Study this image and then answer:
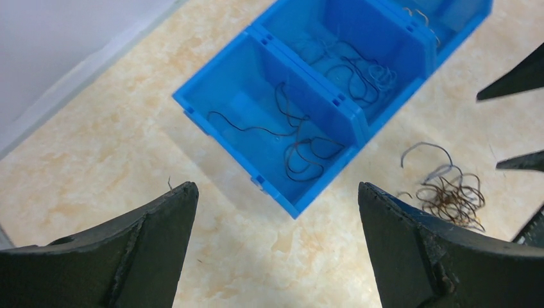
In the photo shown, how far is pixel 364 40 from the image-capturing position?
1.516 feet

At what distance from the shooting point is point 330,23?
0.496m

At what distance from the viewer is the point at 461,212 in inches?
16.86

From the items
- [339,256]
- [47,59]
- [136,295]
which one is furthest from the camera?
[47,59]

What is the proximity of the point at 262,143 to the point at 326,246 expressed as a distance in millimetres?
196

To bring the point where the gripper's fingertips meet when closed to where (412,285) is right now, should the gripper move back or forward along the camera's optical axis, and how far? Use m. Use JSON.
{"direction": "back", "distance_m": 0.061}

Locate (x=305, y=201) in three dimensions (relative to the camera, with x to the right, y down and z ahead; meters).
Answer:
(0.041, 0.068, 0.395)

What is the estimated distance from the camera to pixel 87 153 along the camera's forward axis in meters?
0.490

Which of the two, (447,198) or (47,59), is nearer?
(447,198)

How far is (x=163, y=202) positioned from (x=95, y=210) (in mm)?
449

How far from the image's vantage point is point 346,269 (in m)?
0.423

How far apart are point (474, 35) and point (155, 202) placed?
0.605m

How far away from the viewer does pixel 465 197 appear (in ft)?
1.427

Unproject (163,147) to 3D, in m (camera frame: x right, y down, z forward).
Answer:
(-0.197, -0.012, 0.483)

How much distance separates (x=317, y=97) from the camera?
0.384m

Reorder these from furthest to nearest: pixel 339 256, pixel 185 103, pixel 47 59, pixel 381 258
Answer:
pixel 47 59 → pixel 339 256 → pixel 185 103 → pixel 381 258

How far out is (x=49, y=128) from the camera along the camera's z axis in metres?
0.504

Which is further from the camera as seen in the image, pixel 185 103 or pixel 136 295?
pixel 185 103

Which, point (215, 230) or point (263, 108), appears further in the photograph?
point (263, 108)

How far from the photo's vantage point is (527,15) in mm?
495

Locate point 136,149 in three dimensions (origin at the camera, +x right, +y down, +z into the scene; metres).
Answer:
(-0.247, -0.009, 0.485)

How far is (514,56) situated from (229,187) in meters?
0.545

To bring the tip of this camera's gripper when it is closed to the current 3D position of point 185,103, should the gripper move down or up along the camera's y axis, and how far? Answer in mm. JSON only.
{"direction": "up", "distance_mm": 88}

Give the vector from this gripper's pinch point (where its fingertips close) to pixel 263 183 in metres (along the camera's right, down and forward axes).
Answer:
(-0.016, 0.018, 0.198)

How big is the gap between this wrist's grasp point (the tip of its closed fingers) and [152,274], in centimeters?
7.2

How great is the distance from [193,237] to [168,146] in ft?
0.532

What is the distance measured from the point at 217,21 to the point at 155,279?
0.534m
